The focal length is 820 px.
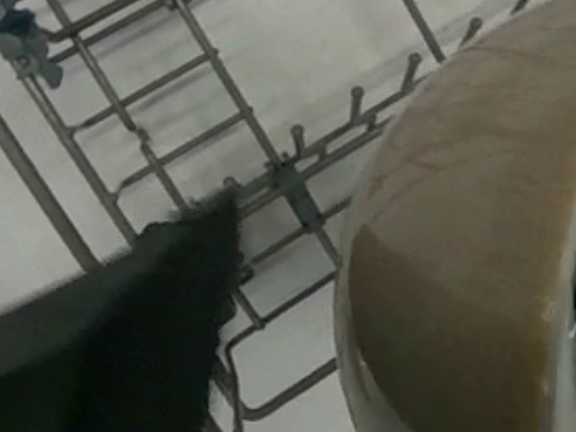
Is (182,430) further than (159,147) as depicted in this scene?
No

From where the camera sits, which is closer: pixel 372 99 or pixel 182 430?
pixel 182 430

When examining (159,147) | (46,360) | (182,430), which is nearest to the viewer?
(46,360)

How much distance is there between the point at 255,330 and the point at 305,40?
0.14 metres

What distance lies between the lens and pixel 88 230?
401 mm

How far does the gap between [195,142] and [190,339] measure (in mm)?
275

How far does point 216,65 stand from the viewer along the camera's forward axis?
1.190 ft

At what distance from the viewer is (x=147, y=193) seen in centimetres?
40.1

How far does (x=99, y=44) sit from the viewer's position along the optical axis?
386mm

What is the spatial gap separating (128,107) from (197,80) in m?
0.03

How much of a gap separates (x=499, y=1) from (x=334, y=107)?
10.0 centimetres

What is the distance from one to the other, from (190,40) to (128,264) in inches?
11.13

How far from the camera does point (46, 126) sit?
0.39m

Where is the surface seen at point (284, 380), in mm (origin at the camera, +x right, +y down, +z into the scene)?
(0, 81, 424)

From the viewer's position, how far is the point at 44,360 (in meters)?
0.08

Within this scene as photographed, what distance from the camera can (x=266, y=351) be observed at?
42.1cm

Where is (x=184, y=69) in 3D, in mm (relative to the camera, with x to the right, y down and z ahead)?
(-47, -67, 379)

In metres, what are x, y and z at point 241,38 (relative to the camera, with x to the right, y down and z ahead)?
(-0.022, -0.084, 0.386)

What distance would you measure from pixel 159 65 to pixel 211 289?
27.2 cm

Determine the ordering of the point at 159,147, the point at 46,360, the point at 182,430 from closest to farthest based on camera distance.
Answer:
the point at 46,360 < the point at 182,430 < the point at 159,147

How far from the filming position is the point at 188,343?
12.3 centimetres

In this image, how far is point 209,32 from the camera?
384 millimetres
